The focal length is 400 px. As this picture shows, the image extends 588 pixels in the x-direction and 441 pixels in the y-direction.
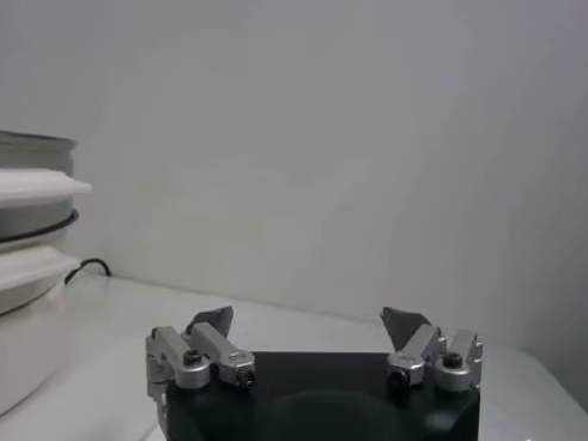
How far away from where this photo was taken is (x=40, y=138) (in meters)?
0.304

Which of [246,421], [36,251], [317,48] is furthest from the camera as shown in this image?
[317,48]

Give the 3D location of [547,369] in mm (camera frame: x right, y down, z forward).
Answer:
(355, 209, 552)

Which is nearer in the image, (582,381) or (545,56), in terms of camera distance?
(545,56)

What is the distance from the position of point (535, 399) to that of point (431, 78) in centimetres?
39.5

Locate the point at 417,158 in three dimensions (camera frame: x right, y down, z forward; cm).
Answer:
(16.4, -8.2, 53.1)

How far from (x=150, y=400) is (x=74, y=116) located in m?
0.471

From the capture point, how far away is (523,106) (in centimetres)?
49.8

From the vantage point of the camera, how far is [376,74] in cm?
52.3

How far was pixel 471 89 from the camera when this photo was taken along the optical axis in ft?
1.658

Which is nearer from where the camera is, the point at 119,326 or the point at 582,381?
the point at 119,326

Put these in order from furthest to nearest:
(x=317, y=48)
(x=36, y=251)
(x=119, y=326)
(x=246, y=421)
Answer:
(x=317, y=48), (x=119, y=326), (x=36, y=251), (x=246, y=421)

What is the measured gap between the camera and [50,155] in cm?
31.5

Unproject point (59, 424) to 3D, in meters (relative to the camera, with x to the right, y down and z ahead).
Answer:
(-0.181, 0.158, 0.300)

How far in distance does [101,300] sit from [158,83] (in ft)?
1.053

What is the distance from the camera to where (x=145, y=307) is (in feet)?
1.758

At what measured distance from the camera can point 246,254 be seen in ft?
1.959

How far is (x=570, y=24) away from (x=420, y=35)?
171 millimetres

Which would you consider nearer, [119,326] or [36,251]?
[36,251]

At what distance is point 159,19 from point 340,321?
0.506 meters

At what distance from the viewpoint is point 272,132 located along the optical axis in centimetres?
56.0

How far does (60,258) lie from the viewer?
0.995 feet

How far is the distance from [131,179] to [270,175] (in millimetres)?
221
